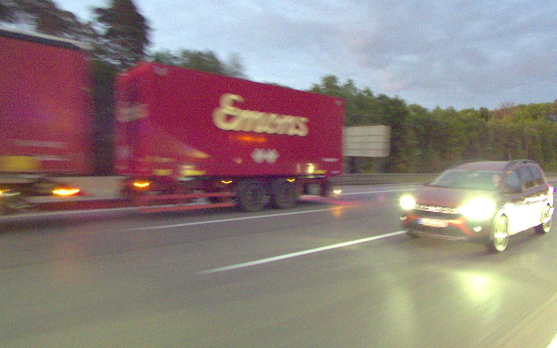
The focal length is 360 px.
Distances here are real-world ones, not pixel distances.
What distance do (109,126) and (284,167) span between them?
5.42 meters

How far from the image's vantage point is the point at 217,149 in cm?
1023

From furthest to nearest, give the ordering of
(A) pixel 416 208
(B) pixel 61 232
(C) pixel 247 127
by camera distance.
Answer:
(C) pixel 247 127
(B) pixel 61 232
(A) pixel 416 208

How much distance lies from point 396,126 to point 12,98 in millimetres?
65507

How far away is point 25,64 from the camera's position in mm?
7392

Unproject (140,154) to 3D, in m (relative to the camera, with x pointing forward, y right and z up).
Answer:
(11.13, -4.24, 0.58)

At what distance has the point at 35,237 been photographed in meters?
7.03

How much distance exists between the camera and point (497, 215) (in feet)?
20.3

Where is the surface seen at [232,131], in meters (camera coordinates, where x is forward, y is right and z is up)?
(10.54, -1.34, 1.21)

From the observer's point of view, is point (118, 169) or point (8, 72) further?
point (118, 169)

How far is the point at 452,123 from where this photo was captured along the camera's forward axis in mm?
75509

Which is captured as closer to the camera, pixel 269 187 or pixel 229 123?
pixel 229 123

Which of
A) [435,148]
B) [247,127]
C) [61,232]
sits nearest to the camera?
[61,232]

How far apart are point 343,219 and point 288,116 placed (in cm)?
402

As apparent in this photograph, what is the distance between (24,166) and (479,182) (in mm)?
9776

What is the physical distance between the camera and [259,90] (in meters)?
11.1

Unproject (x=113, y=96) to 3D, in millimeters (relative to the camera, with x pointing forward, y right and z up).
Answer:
(8433, -3870, 1754)

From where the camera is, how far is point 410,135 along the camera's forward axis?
63.6m

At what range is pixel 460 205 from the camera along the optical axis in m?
6.40

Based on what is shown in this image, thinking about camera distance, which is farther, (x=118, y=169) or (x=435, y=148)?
(x=435, y=148)

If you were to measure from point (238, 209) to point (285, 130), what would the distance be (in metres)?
2.90

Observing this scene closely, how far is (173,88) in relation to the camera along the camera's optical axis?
9.36 m

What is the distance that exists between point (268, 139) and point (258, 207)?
6.90 feet
